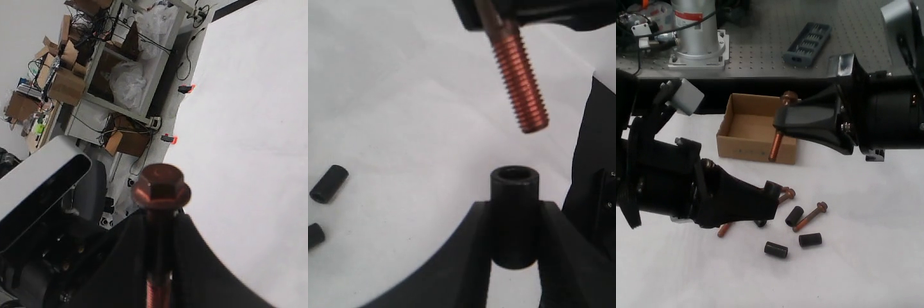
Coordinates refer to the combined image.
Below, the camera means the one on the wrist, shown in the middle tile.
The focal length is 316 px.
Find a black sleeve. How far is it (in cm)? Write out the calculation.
Pixel: (512, 193)
Endpoints: (514, 165), (514, 269)
Apparent size = 269 − 165 = 104 px
Actual size ≈ 3.6 cm
Distance from the camera = focal length × actual size / apparent size = 316 × 3.6 / 104 = 10.9 cm
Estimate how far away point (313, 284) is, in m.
0.257
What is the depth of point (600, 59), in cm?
69.4
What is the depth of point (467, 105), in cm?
45.8
